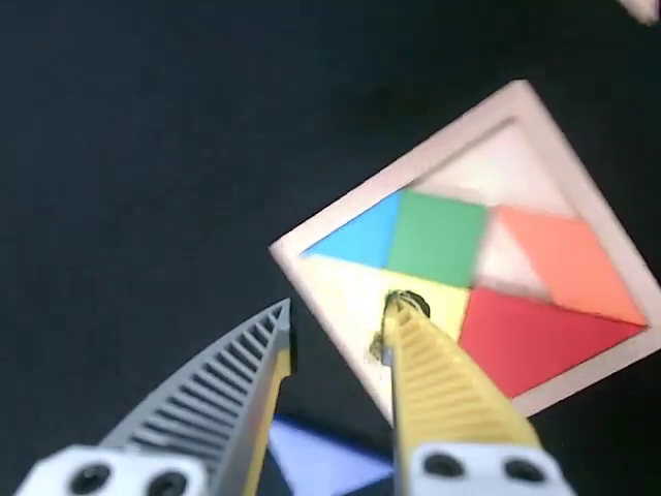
Q: Which of the spot at (275, 438) and the spot at (653, 55) is at the greater distance from the camera?
A: the spot at (275, 438)
Q: Is the spot at (24, 261) more remote from the camera than the spot at (536, 266)?
A: yes
Q: Depth-wise, which is further back, the spot at (155, 385) or the spot at (583, 318)?
A: the spot at (155, 385)
Q: does the camera sit more than 6.7 in from the spot at (175, 388)
A: no
Q: Work out how far the spot at (583, 318) is from the spot at (275, 438). Round it.
A: 5 in
Q: Calculate the distance from the spot at (155, 385) to the spot at (24, 261). Round it.
A: 3 in
